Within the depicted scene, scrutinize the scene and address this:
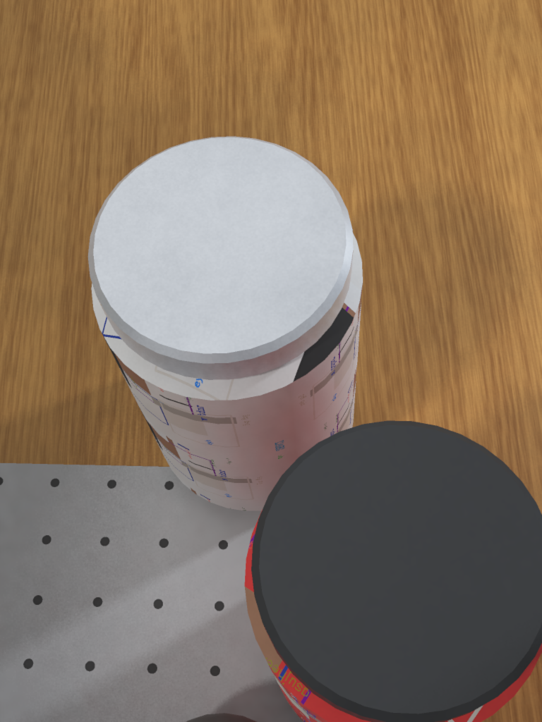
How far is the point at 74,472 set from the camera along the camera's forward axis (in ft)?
1.252

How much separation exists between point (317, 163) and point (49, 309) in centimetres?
14.7

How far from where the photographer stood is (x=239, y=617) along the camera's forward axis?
1.157 ft

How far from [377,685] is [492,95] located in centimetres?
33.6

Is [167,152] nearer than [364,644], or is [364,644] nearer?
[364,644]

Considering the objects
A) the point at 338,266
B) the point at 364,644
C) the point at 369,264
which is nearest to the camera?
the point at 364,644

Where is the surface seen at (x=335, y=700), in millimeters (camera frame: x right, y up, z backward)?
(14, -76, -203)

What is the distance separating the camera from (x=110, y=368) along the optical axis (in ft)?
1.319

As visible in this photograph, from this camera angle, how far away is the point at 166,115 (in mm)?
460

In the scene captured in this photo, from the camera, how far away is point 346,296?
266 millimetres

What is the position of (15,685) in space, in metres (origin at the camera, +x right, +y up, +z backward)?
(-0.098, -0.124, -0.347)

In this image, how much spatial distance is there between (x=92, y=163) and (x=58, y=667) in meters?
0.239

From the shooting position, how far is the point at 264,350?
243 millimetres

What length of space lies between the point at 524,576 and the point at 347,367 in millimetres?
100

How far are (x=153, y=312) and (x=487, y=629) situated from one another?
11.8 centimetres

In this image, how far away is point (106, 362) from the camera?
40.3 centimetres

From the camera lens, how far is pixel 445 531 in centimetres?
21.6

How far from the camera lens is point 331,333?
26.2cm

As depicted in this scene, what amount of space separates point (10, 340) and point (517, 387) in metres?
0.225

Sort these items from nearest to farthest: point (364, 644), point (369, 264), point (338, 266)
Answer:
point (364, 644), point (338, 266), point (369, 264)

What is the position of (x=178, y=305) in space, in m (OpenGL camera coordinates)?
(-0.025, 0.015, -0.249)

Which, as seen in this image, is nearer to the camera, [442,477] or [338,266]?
[442,477]

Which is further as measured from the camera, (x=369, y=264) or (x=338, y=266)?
(x=369, y=264)
